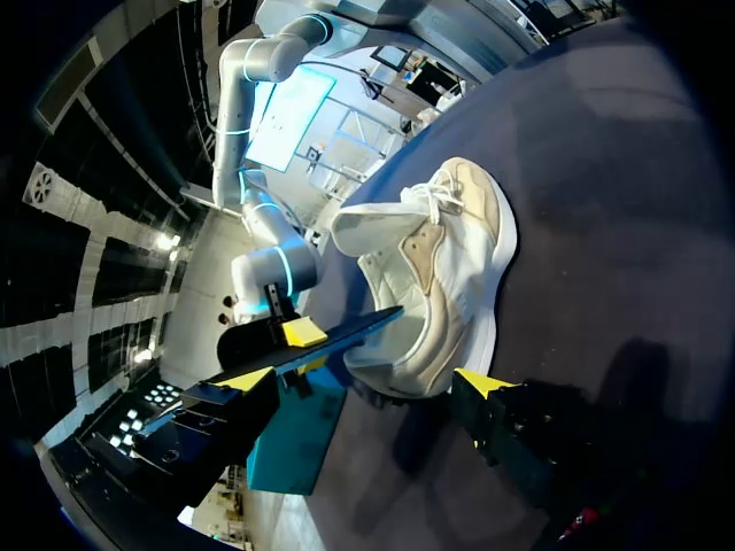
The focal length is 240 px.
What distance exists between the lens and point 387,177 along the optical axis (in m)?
0.66

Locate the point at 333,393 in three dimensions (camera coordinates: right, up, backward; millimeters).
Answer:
(-59, -206, -412)

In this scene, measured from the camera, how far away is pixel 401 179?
0.55 metres

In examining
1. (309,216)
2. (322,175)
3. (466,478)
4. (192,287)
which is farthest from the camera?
(192,287)

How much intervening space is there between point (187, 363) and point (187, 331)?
1.05 metres

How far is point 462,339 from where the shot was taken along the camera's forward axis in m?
0.18

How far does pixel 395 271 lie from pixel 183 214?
732.2cm

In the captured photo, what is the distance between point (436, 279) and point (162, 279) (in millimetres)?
7815

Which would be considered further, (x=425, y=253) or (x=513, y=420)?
(x=425, y=253)

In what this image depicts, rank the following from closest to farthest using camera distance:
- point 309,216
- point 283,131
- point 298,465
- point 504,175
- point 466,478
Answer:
1. point 466,478
2. point 504,175
3. point 298,465
4. point 283,131
5. point 309,216

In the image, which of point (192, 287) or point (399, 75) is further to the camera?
point (192, 287)

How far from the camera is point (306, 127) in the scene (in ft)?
5.71

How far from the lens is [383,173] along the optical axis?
0.71 meters

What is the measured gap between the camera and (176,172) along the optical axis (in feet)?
13.57

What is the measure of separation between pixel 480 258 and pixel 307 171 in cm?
435.6

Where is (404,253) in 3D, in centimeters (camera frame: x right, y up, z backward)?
(3.0, 2.2, -18.2)

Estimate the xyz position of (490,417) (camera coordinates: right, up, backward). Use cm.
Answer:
(4.2, -4.6, -6.4)

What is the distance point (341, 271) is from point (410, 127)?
326.2 centimetres

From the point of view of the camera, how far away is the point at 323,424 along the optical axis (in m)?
0.40

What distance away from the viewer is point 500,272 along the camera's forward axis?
20.7cm

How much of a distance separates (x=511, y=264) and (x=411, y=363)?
14.0cm

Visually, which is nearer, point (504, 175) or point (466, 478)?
point (466, 478)

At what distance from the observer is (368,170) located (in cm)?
355.3
